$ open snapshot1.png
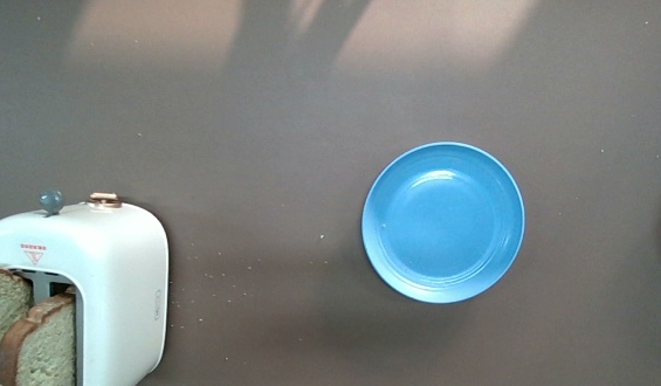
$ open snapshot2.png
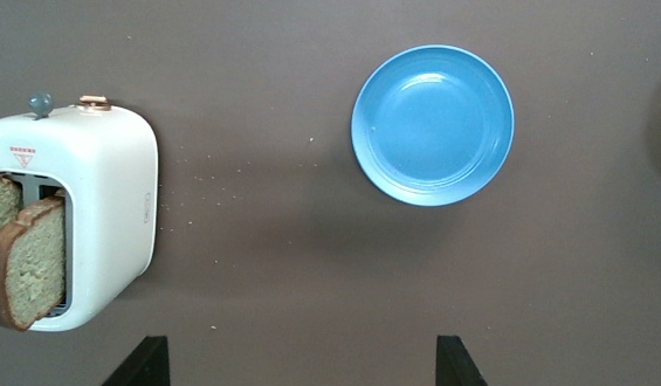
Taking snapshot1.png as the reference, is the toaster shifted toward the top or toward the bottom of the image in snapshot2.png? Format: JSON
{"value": "toward the top"}
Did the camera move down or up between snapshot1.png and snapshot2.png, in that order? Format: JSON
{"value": "down"}
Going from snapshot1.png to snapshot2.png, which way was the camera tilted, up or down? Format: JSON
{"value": "down"}
